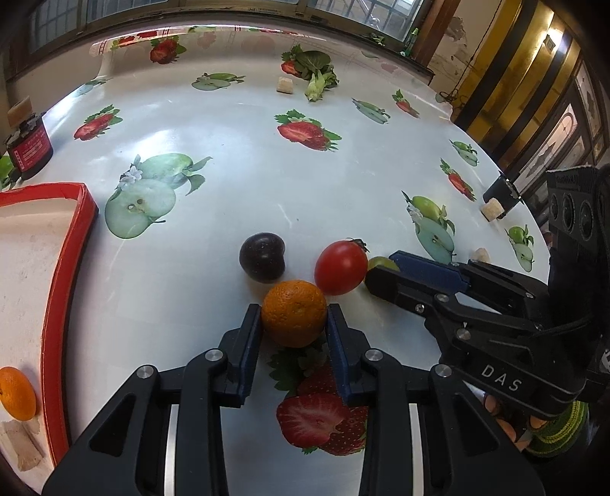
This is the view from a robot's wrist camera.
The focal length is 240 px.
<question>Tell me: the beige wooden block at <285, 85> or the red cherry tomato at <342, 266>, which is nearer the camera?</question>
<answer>That's the red cherry tomato.</answer>
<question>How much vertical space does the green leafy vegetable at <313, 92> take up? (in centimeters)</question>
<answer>Its top is 2.9 cm up.</answer>
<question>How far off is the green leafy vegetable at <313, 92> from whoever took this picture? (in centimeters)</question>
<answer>The depth is 29.2 cm.</answer>
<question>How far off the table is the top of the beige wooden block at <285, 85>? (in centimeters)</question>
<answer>It reaches 2.0 cm.</answer>
